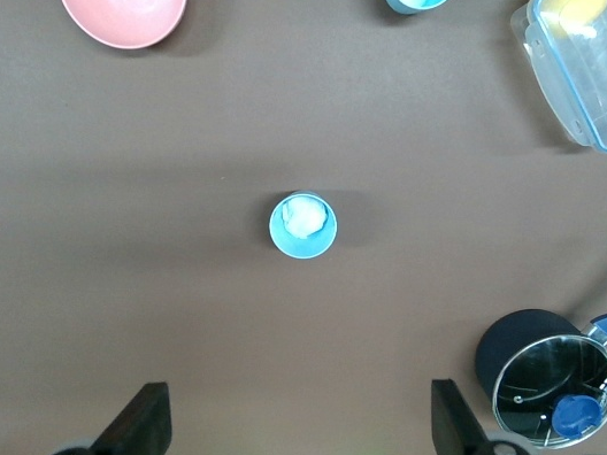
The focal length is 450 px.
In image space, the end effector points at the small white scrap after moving up.
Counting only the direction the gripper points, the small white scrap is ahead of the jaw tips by 42.5cm.
